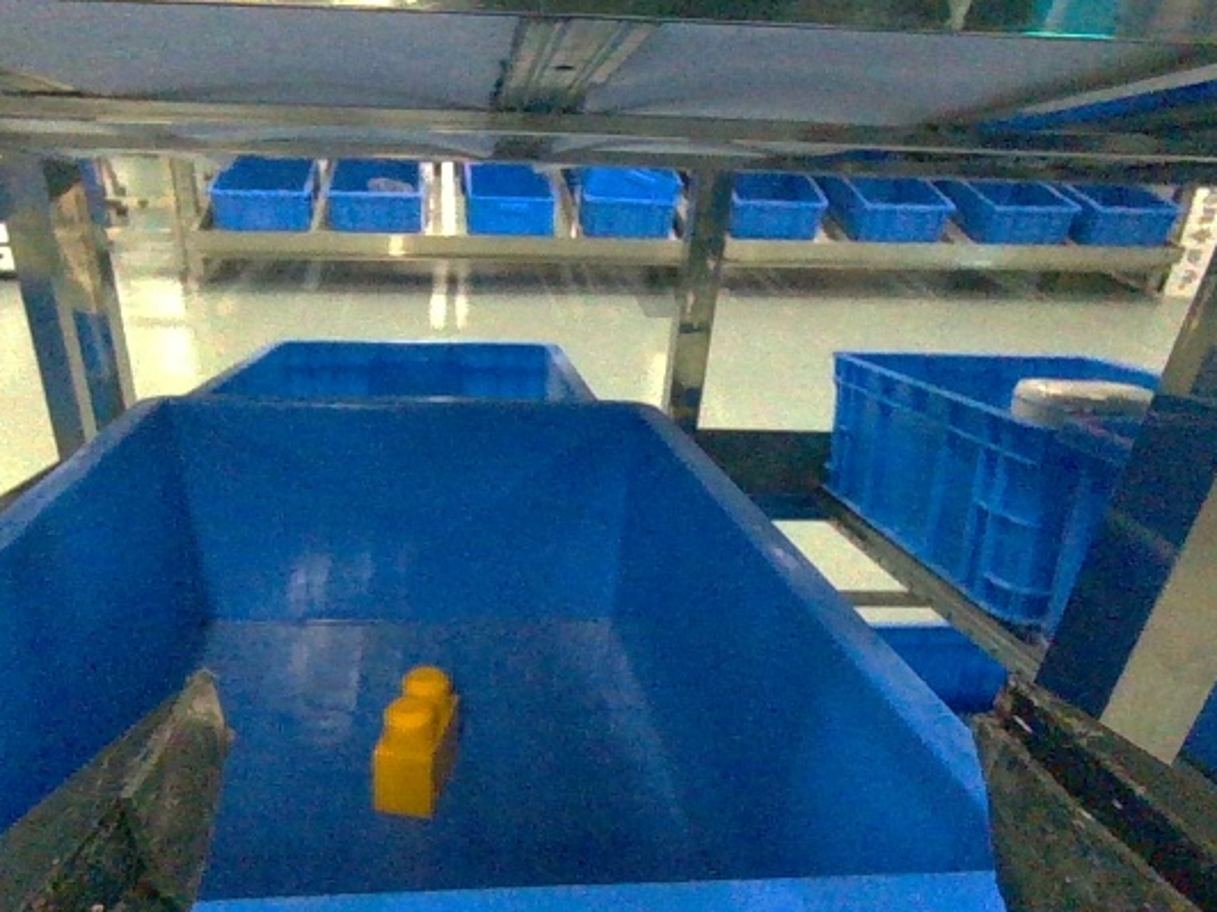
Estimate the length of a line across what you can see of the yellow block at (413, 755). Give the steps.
True size ≈ 7.9 cm
Opposite edges: (398, 812), (438, 668)
Size in pixels = √((438 - 398)² + (812 - 668)²) = 149 px
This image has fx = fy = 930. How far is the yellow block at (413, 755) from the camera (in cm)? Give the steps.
Distance from the camera = focal length × true size / size in pixels = 930 × 7.9 / 149 = 49.3 cm
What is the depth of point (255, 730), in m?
0.560
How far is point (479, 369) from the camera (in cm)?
107.6
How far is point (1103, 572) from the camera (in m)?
0.345
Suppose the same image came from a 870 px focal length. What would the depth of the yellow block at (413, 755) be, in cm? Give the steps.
Distance from the camera = focal length × true size / size in pixels = 870 × 7.9 / 149 = 46.1 cm
